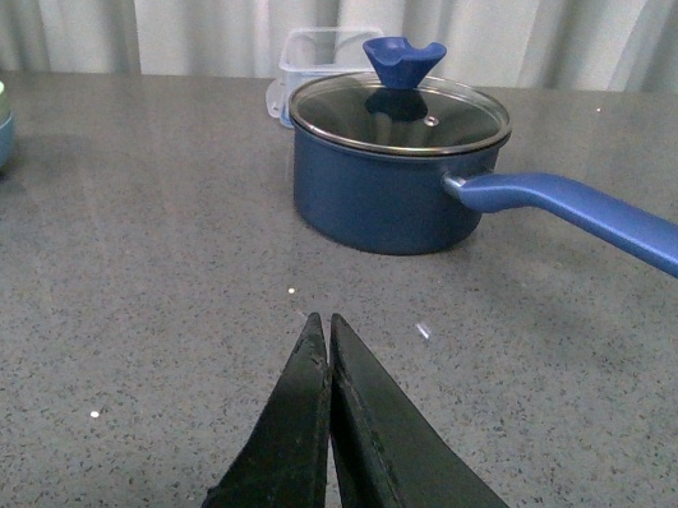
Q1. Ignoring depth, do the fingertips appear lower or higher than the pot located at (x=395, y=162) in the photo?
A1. Lower.

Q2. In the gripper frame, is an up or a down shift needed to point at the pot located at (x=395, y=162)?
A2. Down.

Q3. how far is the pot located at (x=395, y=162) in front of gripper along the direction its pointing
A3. Approx. 9.3 inches.

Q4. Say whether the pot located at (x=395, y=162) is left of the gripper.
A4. no

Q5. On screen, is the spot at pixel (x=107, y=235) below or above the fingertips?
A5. Above.

